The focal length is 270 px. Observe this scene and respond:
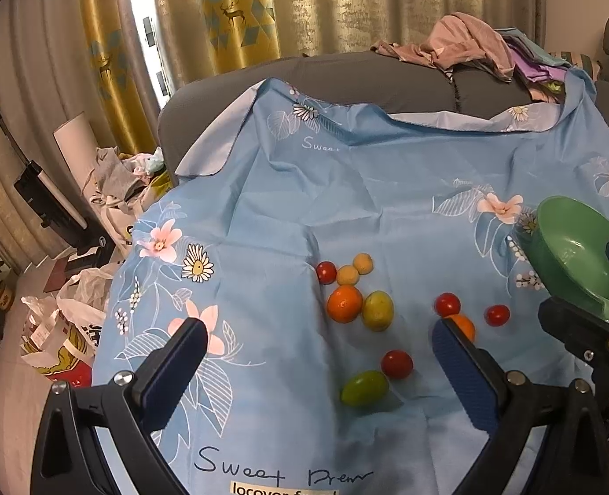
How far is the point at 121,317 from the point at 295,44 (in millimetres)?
1003

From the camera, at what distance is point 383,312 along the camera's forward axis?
10.57 inches

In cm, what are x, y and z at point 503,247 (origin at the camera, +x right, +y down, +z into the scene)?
(27.4, 0.2, 29.9)

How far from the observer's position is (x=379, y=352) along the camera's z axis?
10.44 inches

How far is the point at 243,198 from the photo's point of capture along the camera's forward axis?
0.484 meters

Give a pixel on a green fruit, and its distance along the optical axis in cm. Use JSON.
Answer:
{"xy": [363, 387], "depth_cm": 21.6}

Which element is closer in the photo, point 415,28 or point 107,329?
point 107,329

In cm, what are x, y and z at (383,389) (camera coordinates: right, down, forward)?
(7.1, 13.1, 21.6)

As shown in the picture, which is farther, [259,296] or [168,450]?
[259,296]

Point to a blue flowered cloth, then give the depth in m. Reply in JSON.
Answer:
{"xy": [388, 202], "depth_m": 0.389}

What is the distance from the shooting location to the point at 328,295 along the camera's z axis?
0.325m

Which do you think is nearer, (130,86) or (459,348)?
(459,348)

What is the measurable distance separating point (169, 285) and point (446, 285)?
378mm

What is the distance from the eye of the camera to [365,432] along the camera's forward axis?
0.184m

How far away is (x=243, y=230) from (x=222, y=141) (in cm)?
28.1

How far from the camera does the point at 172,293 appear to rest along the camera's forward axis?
34.7 centimetres

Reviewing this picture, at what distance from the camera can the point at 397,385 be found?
23.5 centimetres

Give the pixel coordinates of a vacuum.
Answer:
(36, 185)

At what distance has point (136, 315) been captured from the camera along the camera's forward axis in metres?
0.332

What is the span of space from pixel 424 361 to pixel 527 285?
0.164 meters
